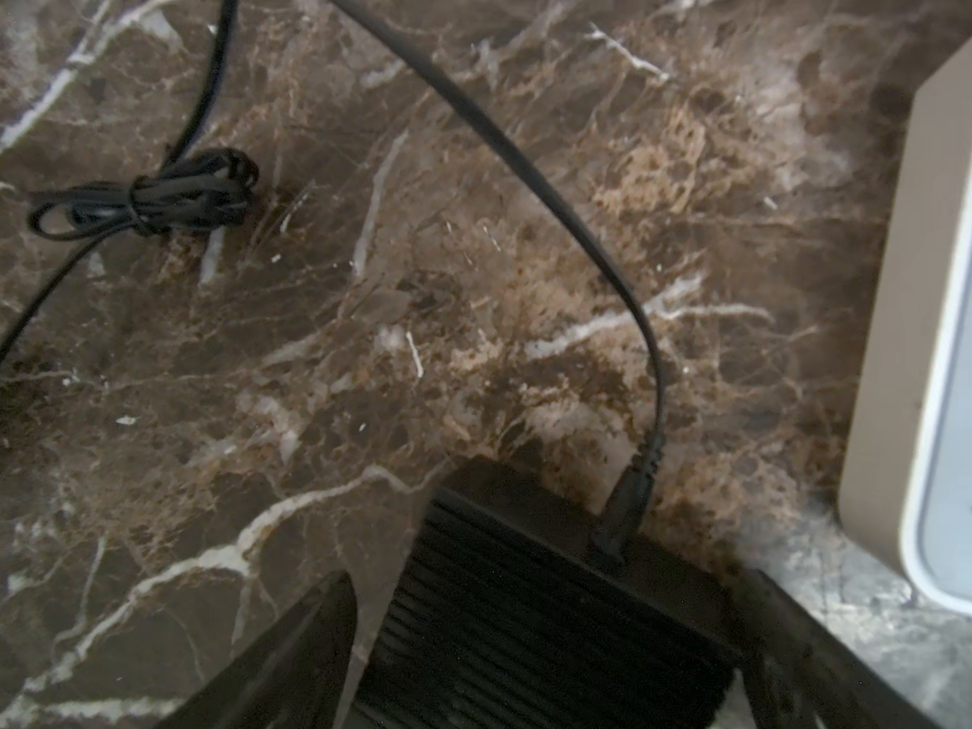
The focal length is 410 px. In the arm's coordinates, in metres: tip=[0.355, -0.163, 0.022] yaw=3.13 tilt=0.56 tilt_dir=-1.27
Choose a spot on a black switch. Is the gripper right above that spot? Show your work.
Black switch: pixel (554, 649)
Going straight down, the gripper lands at: (540, 600)
Error right in the picture ~ 0.005 m
Error up in the picture ~ -0.003 m
Picture right, in the arm's axes = (cos(yaw), sin(yaw)) = (cos(3.13), sin(3.13)) = (-1.000, 0.012)
Picture up, in the arm's axes = (-sin(yaw), cos(yaw)) = (-0.012, -1.000)
Move = error right * picture right + error up * picture up = 0.005 * (-1.000, 0.012) + (-0.003) * (-0.012, -1.000) = (-0.005, 0.003) m
Goal = tip + move = (0.355, -0.163) + (-0.005, 0.003) = (0.350, -0.160) m
Distance to move = sqrt((-0.005)**2 + 0.003**2) = 0.006 m
Lined up (within 0.02 m)? 0.006 < 0.02, so yes
